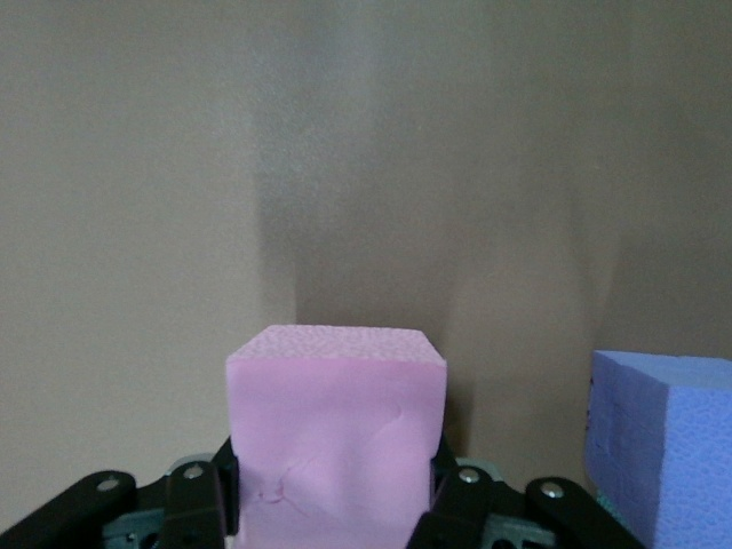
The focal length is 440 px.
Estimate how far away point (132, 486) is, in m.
0.109
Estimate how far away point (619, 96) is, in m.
0.196
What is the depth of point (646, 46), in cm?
19.4
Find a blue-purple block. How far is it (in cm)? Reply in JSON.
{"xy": [659, 429], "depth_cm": 15.3}
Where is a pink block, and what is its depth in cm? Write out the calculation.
Position in the image: (336, 408)
Edges: (231, 437), (439, 437)
Apparent span = 439 − 231 = 208 px
True span ≈ 5.7 cm
Depth = focal length × true span ÷ apparent span = 440 × 5.7 ÷ 208 = 12.1 cm
